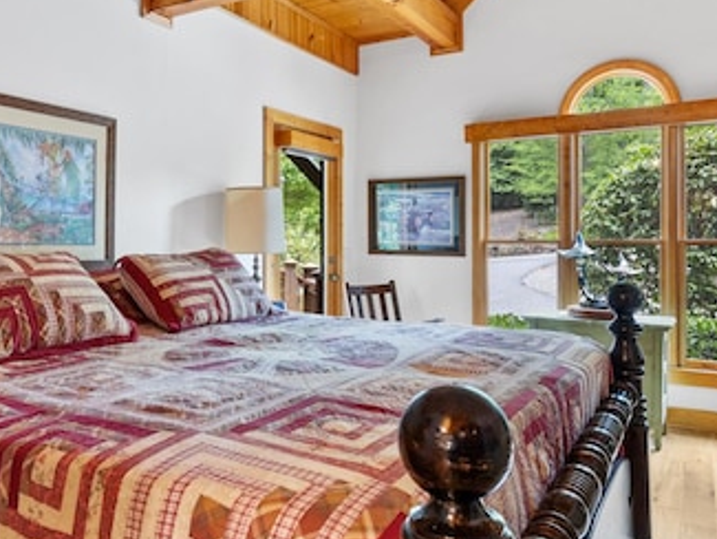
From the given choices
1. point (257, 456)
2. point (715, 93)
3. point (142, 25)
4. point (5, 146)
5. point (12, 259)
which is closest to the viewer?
point (257, 456)

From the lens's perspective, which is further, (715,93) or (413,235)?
(413,235)

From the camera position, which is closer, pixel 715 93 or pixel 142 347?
pixel 142 347

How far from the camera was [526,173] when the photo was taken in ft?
15.4

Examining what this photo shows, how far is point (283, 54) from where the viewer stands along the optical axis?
4268 mm

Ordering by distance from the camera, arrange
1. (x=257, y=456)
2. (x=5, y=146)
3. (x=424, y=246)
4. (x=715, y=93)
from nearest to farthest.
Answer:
(x=257, y=456), (x=5, y=146), (x=715, y=93), (x=424, y=246)

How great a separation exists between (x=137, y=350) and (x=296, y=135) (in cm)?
269

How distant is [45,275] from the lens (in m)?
2.06

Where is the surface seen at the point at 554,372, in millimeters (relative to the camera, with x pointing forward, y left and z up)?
(1803, -514, -269)

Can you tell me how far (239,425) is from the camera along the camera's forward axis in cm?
125

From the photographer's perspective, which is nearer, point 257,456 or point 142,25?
point 257,456

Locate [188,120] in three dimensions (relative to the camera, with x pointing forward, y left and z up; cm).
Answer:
(346, 96, 84)

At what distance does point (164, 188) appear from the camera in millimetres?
3323

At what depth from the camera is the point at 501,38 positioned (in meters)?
4.65

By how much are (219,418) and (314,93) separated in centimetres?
370

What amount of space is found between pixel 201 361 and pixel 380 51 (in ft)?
12.6

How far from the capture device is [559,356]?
2.02 metres

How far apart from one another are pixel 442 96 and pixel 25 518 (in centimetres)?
435

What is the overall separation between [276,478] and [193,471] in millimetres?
142

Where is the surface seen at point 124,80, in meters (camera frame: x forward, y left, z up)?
(3.03, 1.17, 0.94)

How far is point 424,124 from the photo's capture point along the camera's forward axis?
497 centimetres

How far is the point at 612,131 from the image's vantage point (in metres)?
4.38

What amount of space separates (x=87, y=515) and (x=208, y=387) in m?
0.53
